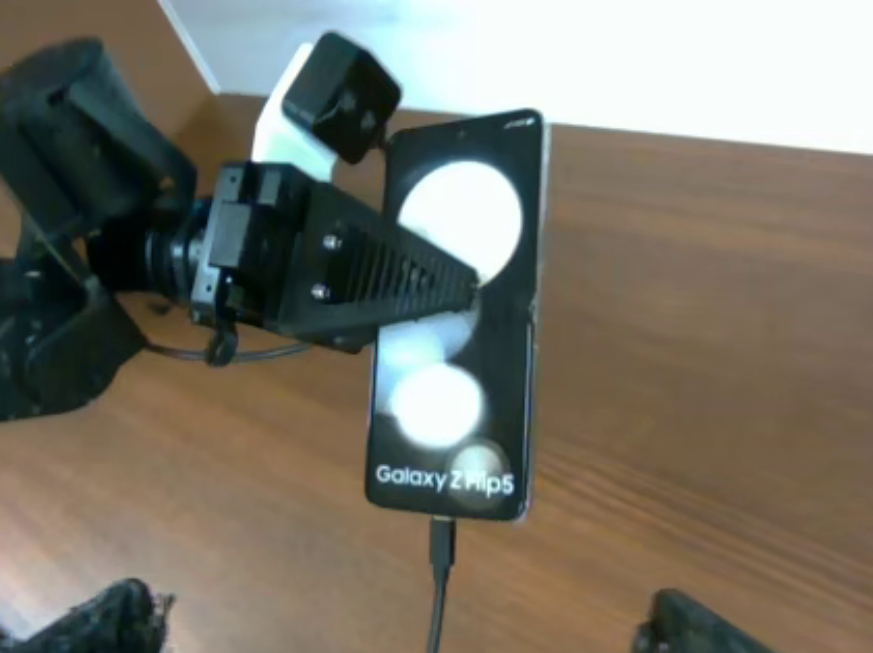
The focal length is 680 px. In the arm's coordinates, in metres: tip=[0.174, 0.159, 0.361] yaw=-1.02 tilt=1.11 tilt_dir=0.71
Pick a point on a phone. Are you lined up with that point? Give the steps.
Phone: at (467, 166)
Where the gripper would land if lowered vertically: below the picture
Offset right in the picture: about 0.002 m
Offset up in the picture: about 0.205 m
Picture right, in the arm's axes = (cos(yaw), sin(yaw)) = (cos(-1.02), sin(-1.02)) = (0.523, -0.852)
Picture up, in the arm's axes = (-sin(yaw), cos(yaw)) = (0.852, 0.523)
Move = offset right * picture right + offset up * picture up = 0.002 * (0.523, -0.852) + 0.205 * (0.852, 0.523) = (0.176, 0.106) m
New position = tip + move = (0.174, 0.159) + (0.176, 0.106) = (0.350, 0.265) m
Distance to move = sqrt(0.176^2 + 0.106^2) = 0.205 m
Lined up (within 0.02 m)? 0.205 >= 0.02, so no
